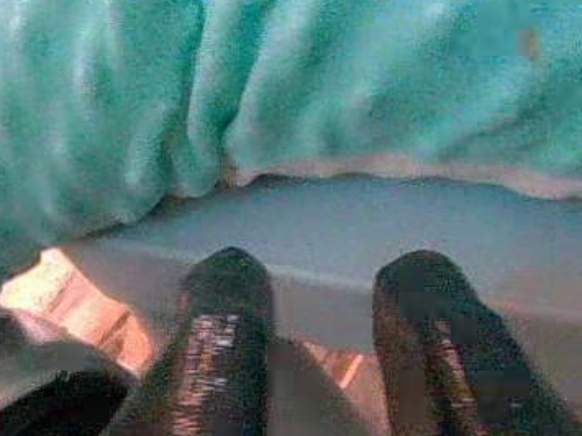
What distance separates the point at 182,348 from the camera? approx. 69 millimeters
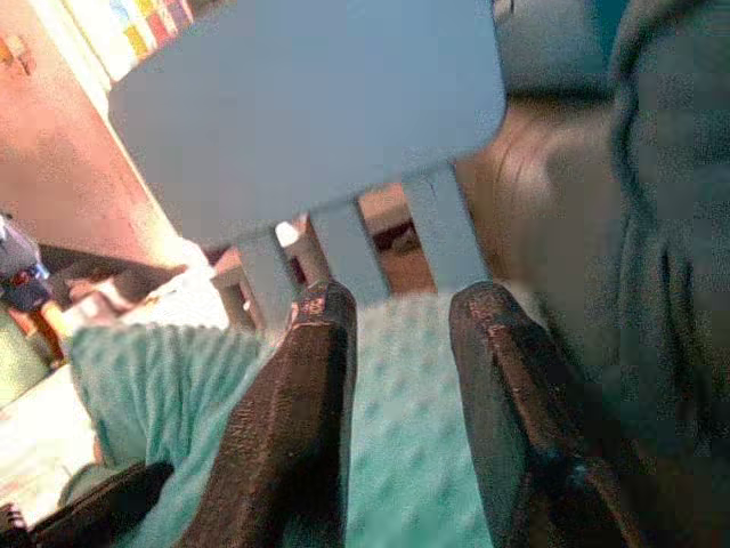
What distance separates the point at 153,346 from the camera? approx. 343 millimeters
